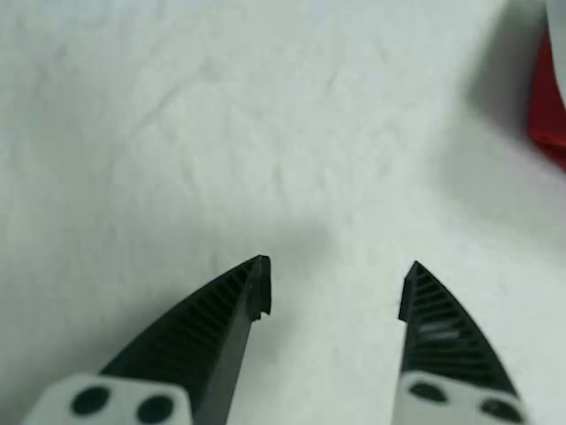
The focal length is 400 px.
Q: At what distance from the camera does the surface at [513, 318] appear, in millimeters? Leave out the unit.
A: 168
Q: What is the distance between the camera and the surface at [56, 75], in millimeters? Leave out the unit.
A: 160
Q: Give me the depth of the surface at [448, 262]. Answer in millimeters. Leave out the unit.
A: 170
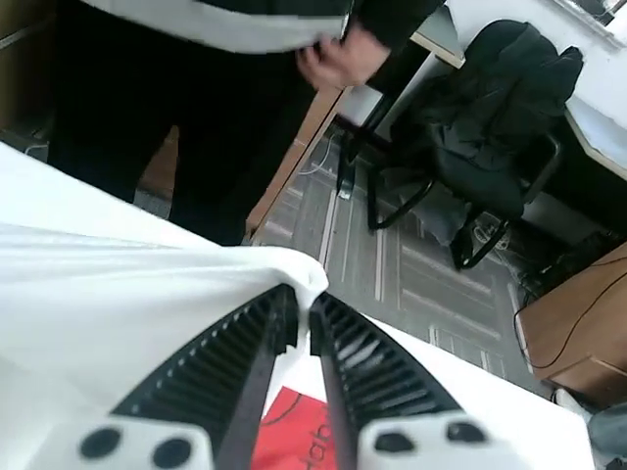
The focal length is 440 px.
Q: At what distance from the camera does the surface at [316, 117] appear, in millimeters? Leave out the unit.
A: 1205
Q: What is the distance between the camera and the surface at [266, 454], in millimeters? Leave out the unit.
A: 316
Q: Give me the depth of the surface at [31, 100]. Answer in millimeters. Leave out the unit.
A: 1326
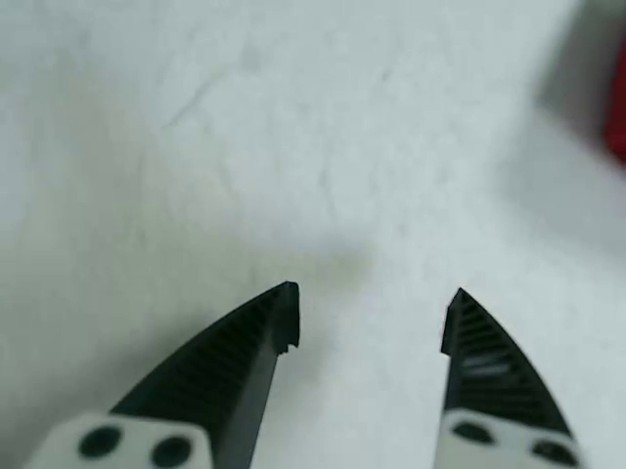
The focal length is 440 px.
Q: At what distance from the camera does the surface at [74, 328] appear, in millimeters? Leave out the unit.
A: 138
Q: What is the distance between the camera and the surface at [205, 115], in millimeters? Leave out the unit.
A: 164
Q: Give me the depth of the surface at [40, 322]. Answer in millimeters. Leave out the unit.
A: 137
